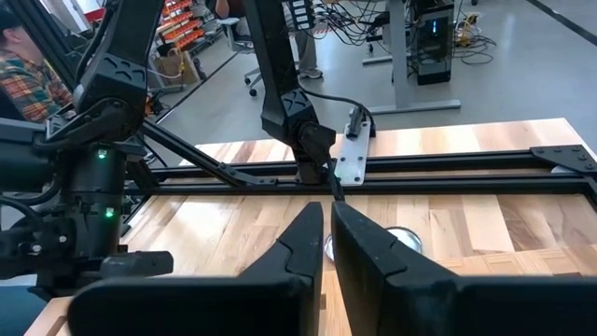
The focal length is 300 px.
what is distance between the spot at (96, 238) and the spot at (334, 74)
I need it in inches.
Close to 107.3 in.

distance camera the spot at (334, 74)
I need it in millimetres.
The depth is 2792 mm.

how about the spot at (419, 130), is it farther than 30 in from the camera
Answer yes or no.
no

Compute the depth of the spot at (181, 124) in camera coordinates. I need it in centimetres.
Roughly 270.5 cm from the viewpoint.

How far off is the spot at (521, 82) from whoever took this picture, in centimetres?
Close to 197.8 cm.

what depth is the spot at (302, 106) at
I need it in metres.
About 0.423 m from the camera.

